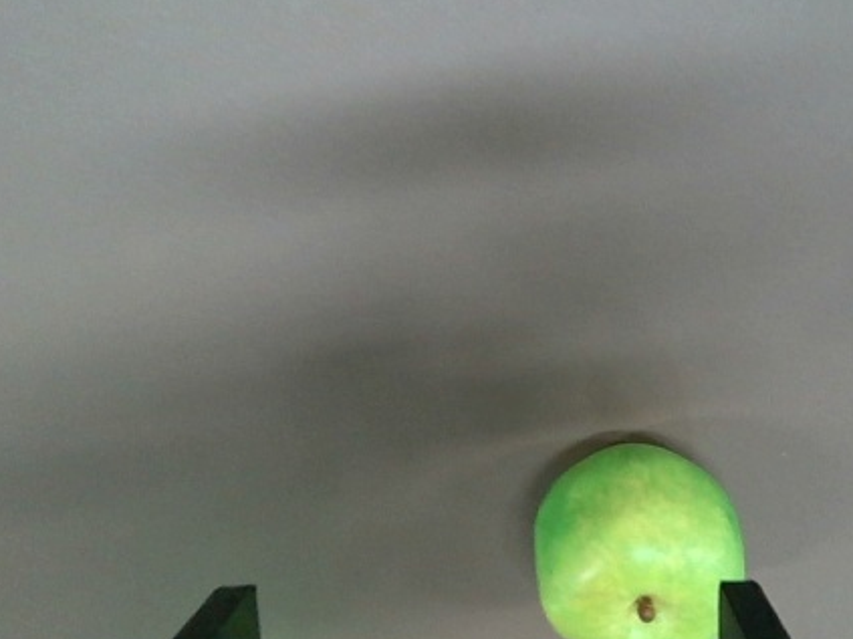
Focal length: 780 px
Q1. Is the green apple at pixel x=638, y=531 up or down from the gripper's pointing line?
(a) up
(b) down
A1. b

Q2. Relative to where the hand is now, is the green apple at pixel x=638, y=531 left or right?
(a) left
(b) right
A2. b

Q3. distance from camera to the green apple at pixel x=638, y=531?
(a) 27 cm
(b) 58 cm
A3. a

